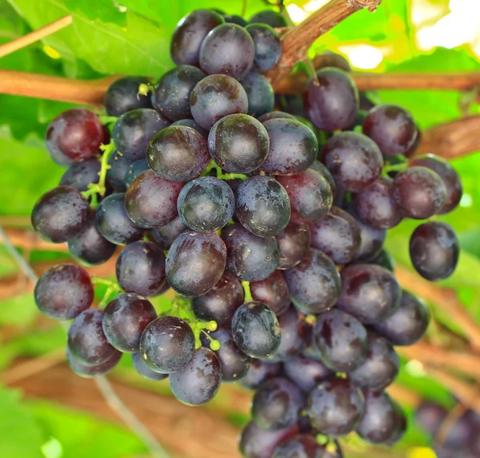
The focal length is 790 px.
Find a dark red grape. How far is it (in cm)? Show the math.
Pixel: (314, 283)
Endpoints: (312, 312), (316, 249)
Size in pixels = sqrt((316 - 312)**2 + (312 - 249)**2) = 63 px
Real size ~ 2.2 cm
Depth = focal length * real size / size in pixels = 790 * 2.2 / 63 = 27.6 cm
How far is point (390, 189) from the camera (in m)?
0.297
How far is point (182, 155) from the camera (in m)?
0.247
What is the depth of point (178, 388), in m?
0.258
